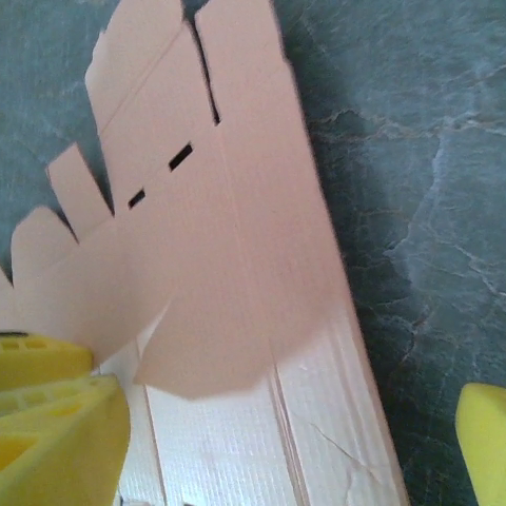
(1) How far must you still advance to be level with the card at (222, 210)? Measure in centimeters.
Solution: 9.3 cm
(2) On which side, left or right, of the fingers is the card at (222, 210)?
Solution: left
